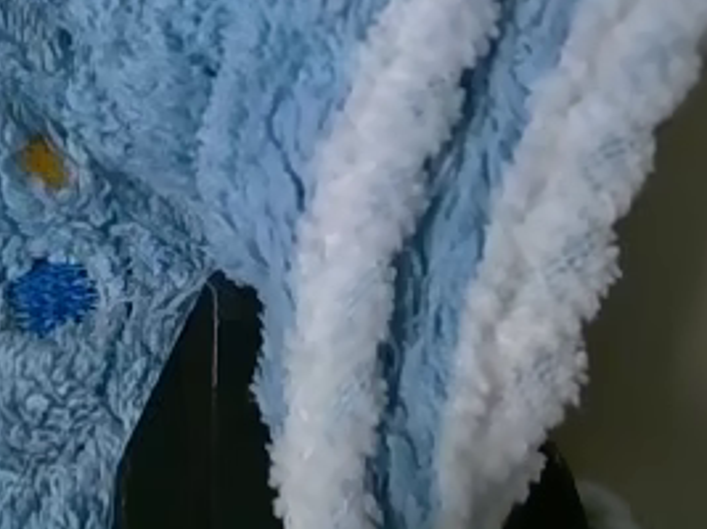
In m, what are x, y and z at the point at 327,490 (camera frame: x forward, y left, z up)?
(0.080, 0.002, -0.017)

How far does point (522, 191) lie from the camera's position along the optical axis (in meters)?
0.083

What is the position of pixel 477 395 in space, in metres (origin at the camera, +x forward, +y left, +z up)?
(0.081, -0.009, -0.010)

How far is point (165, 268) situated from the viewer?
12.2cm

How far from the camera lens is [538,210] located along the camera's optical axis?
0.272 ft

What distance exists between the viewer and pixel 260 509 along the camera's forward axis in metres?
0.081

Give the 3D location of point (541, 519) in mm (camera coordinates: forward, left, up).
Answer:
(85, -15, -20)

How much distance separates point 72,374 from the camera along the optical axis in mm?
121

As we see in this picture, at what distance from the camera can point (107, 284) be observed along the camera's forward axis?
123 mm

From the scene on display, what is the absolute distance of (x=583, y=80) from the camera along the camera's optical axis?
3.30 inches

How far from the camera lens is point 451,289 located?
0.083 m

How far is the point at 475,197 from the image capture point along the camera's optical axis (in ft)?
0.276
